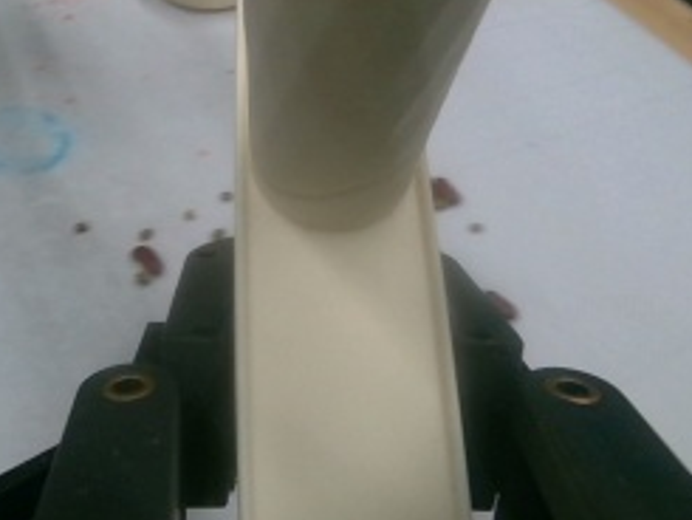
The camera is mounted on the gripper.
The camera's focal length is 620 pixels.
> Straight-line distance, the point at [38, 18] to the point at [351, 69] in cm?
31.9 cm.
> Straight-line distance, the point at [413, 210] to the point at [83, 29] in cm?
29.6 cm.
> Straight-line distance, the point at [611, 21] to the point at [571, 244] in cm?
20.8 cm.
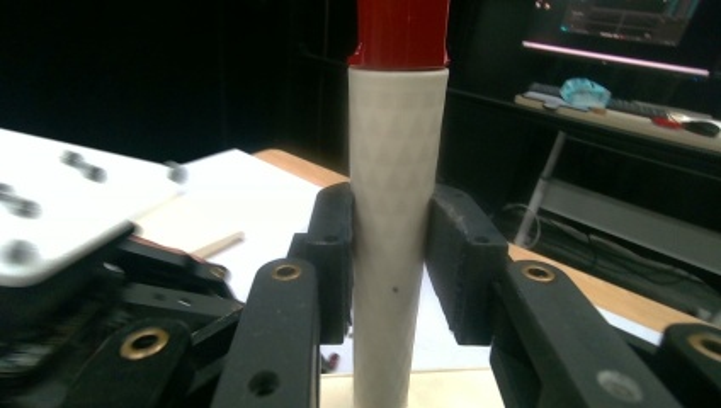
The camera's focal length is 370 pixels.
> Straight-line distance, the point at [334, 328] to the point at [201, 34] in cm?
124.3 cm.
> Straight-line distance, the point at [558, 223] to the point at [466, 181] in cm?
46.9 cm.
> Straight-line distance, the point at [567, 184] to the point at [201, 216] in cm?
156.2 cm.
